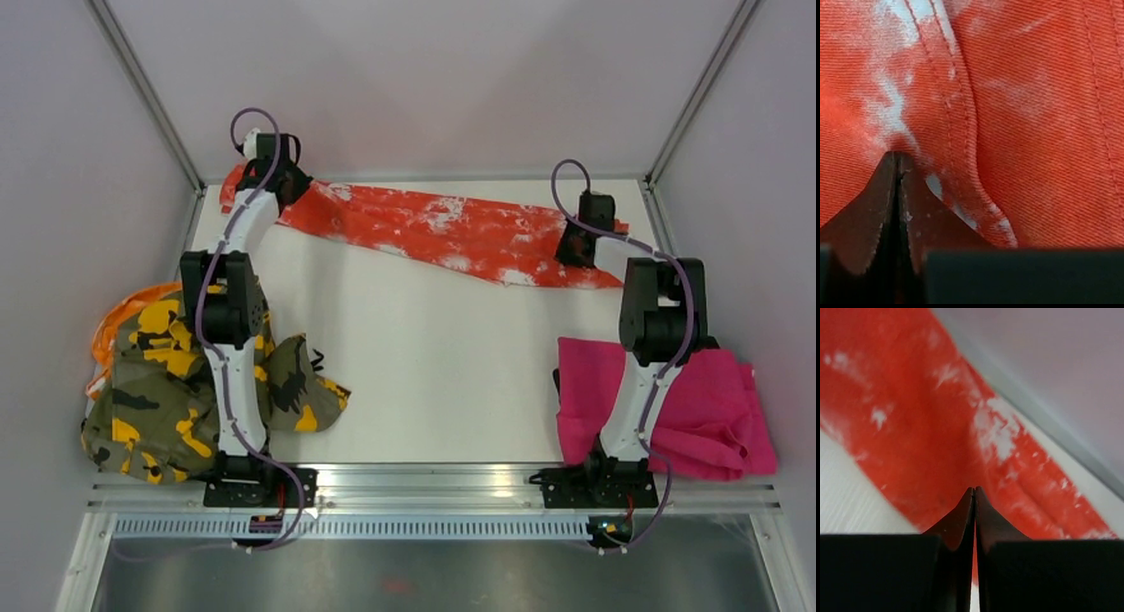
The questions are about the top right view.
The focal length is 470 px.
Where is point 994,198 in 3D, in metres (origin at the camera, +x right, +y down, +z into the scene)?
(0.006, 0.013, 0.142)

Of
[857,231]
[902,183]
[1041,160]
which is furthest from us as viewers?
[1041,160]

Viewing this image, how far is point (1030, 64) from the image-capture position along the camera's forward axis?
0.430 ft

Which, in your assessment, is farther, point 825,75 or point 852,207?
point 825,75

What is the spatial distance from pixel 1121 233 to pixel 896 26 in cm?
8.6

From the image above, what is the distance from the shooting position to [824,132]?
5.40 inches

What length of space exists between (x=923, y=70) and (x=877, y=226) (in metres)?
0.055

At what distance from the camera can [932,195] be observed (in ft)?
0.360

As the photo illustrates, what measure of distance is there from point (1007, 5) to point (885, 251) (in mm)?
79

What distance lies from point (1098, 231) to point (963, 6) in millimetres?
74

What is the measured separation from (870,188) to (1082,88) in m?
0.063

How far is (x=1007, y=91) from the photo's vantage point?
134mm

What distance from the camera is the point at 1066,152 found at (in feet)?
0.450

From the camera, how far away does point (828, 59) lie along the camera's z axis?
0.422ft

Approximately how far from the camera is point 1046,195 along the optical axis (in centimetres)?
14.1

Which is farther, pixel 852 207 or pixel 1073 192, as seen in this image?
pixel 1073 192

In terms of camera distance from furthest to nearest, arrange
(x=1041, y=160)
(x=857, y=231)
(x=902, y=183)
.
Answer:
1. (x=1041, y=160)
2. (x=902, y=183)
3. (x=857, y=231)

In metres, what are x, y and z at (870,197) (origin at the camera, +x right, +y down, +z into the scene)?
(-0.023, 0.010, 0.105)

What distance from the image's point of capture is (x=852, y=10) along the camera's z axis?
0.405 feet

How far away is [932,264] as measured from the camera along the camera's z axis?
0.036 m

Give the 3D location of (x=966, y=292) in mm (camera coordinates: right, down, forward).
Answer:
(-1, 10, 34)
